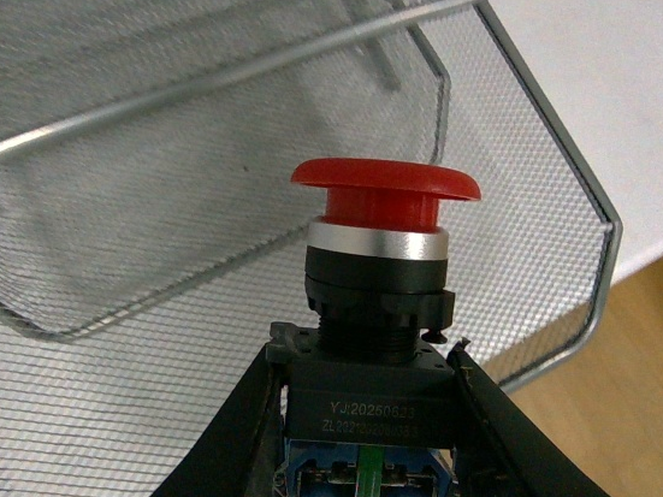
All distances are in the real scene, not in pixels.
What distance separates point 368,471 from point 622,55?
43.8cm

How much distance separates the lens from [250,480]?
0.067m

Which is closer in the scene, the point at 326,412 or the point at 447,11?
the point at 326,412

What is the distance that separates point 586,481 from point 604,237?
0.479ft

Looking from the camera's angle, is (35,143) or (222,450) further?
(35,143)

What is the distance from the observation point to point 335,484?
9.0cm

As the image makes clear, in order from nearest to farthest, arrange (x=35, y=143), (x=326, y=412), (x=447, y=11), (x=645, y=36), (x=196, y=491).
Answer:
(x=196, y=491)
(x=326, y=412)
(x=35, y=143)
(x=447, y=11)
(x=645, y=36)

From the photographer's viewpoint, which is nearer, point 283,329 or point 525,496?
point 525,496

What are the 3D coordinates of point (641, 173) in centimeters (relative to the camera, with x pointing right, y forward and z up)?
(23.4, 36.8, 5.6)

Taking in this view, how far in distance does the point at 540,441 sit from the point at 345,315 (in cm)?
3.7

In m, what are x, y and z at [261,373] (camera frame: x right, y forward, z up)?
(-0.013, 0.086, -0.022)

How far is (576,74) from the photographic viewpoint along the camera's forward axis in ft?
1.268

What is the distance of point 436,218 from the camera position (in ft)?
0.310

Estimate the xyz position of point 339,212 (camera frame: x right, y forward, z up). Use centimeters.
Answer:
(0.2, 9.3, 0.7)

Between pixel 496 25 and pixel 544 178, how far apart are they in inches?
2.69

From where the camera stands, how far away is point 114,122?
15.3 cm

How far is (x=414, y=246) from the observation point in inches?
3.44

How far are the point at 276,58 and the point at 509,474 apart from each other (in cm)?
13.8

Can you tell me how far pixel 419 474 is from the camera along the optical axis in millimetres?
91

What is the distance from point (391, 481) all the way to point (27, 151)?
0.469 ft

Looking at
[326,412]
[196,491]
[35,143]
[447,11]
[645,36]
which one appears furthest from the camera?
[645,36]

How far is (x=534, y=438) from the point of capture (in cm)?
7.5

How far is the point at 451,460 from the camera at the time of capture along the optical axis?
9.1cm
